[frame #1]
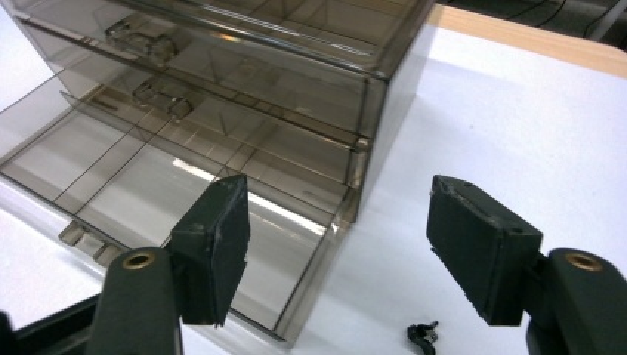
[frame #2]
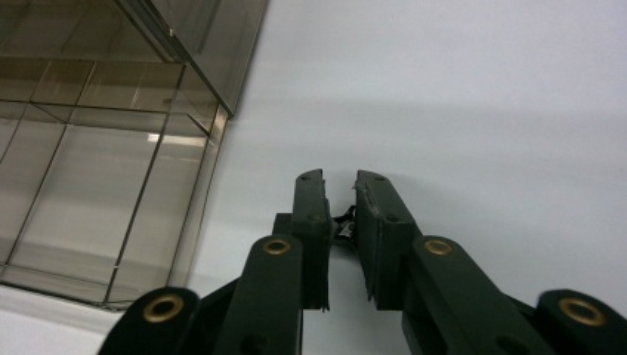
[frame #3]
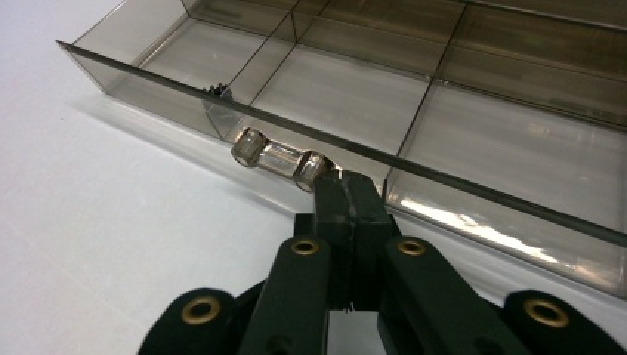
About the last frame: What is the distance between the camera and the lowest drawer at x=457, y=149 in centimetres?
12.4

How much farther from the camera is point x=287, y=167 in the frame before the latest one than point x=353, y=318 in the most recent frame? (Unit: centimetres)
3.6

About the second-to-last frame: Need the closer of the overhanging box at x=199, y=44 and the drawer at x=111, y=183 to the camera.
overhanging box

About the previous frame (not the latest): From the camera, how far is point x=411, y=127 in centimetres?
12.5

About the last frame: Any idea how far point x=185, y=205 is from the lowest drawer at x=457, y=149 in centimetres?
10.7

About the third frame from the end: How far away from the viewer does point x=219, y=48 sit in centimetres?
13.6

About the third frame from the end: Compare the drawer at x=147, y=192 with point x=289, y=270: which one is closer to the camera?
point x=289, y=270

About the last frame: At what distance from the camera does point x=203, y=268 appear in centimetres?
10.9

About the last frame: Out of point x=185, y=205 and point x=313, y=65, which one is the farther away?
point x=313, y=65

